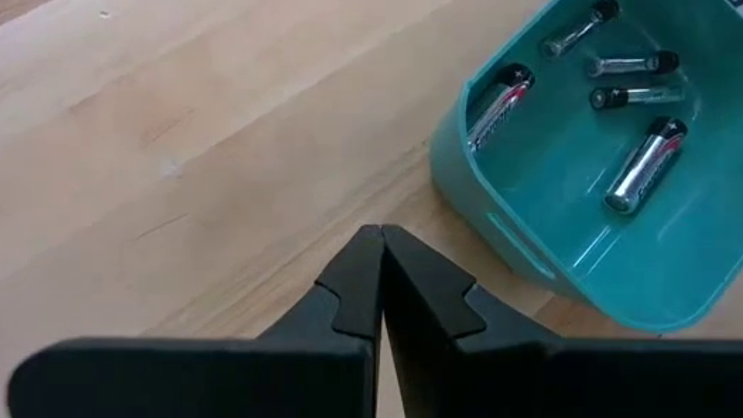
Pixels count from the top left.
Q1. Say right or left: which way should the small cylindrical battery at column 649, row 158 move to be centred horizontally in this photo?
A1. left

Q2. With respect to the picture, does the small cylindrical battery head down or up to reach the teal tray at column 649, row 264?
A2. down

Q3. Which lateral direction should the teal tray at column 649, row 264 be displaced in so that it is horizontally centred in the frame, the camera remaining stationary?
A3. left

